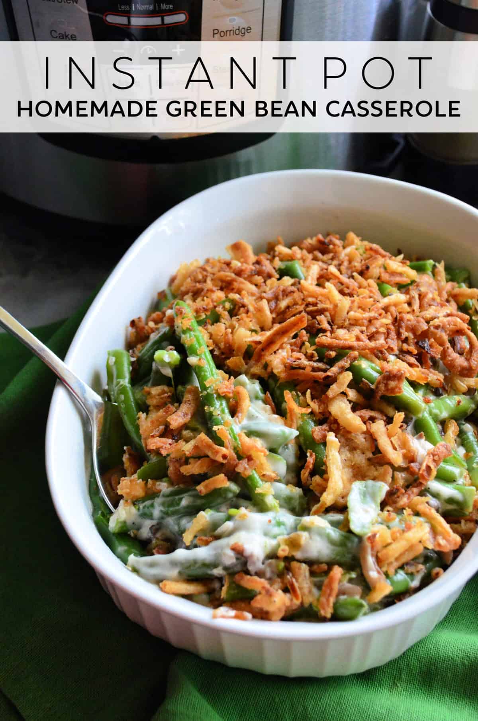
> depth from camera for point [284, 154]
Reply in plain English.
Seen from the camera, point [284, 154] lies at a depth of 55.3 centimetres.
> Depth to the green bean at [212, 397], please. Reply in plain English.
From the viewpoint of this photo, the green bean at [212, 397] is 42.7 centimetres away.
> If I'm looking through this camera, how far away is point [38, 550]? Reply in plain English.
The range from the camera to point [38, 550] is 44.8 centimetres.
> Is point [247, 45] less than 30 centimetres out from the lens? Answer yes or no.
No.
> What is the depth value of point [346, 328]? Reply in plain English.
The depth of point [346, 328] is 45.5 centimetres.
